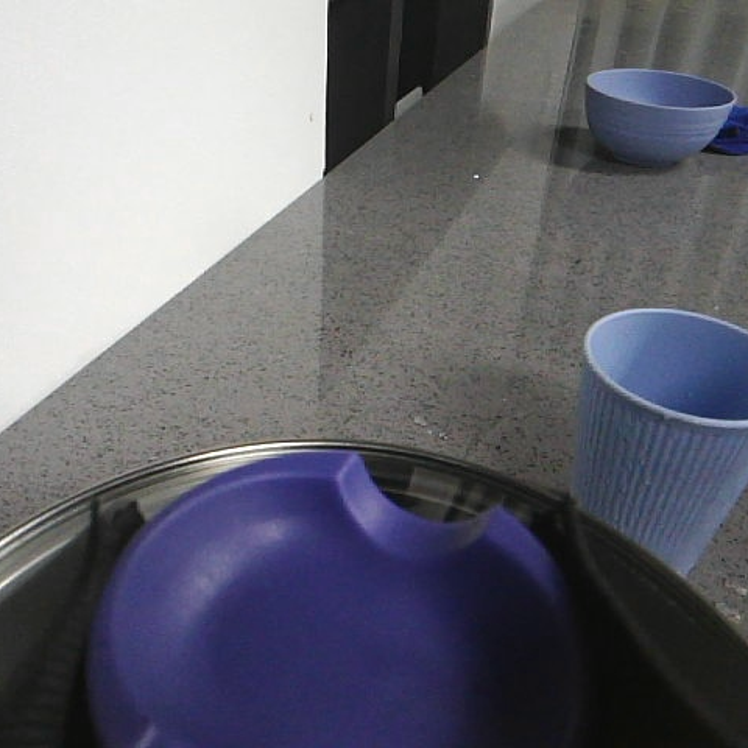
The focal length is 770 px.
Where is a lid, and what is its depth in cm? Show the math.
Pixel: (285, 611)
Opposite edges: (103, 599), (566, 599)
Size in the image = 566 - 103 = 463 px
True size: about 5.2 cm
Depth = focal length * true size / size in the image = 770 * 5.2 / 463 = 8.6 cm
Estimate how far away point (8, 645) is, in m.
0.07
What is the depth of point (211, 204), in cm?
56.9
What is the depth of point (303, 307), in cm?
54.2
